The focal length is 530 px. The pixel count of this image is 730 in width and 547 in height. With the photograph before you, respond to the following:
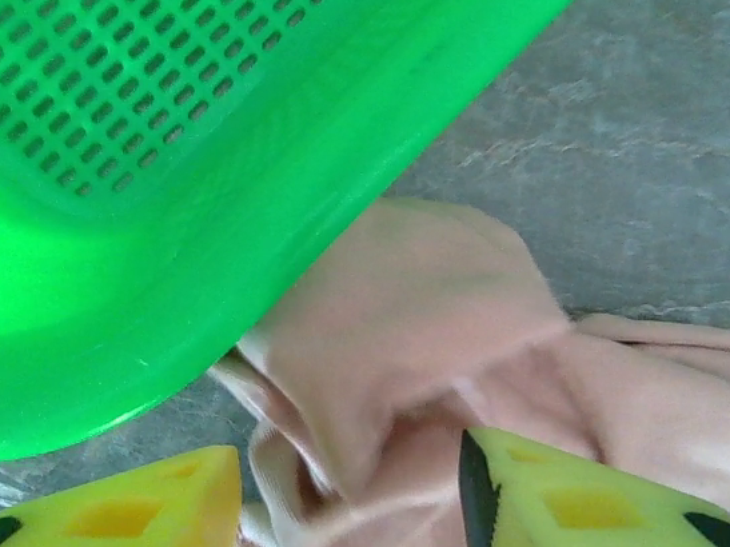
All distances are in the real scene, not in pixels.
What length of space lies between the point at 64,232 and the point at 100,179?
21 mm

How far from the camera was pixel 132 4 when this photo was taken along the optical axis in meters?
0.164

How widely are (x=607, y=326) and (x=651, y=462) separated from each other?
5.4 cm

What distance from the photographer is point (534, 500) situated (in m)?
0.068

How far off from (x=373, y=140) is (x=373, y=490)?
11.8 centimetres

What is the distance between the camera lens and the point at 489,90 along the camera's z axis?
0.667 ft

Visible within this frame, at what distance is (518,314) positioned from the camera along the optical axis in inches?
7.38

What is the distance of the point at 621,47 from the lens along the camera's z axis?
21.6 centimetres

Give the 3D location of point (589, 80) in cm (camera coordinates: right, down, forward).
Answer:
(9.1, -7.8, 21.3)

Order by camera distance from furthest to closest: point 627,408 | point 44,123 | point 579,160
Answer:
point 579,160 → point 627,408 → point 44,123

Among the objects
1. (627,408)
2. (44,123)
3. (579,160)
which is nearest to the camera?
(44,123)

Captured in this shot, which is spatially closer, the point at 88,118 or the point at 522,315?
the point at 88,118

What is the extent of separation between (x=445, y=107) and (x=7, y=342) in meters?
0.091

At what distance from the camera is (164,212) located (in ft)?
0.534

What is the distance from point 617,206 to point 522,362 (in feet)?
0.274

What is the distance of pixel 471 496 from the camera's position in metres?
0.091

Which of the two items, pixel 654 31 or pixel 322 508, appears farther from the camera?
pixel 654 31

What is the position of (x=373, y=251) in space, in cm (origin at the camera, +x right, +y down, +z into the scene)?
(0.3, -0.8, 18.0)

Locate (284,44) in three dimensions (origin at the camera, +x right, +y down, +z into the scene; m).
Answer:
(-0.028, -0.079, 0.178)

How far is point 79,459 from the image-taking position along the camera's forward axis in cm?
17.9

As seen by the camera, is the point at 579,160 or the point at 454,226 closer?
the point at 454,226

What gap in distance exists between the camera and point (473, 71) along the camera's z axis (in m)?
0.097

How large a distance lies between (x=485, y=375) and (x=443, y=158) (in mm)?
82
